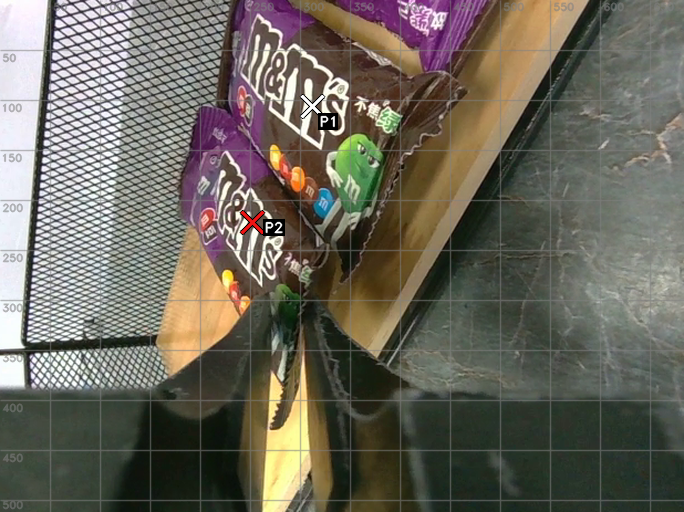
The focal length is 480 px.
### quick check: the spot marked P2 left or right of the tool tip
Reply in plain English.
The spot marked P2? left.

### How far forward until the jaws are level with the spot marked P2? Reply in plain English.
3.1cm or so.

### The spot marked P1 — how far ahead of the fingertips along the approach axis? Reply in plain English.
Approximately 4.1cm.

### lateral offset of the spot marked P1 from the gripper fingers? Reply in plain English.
I'd say 0.8cm to the right.

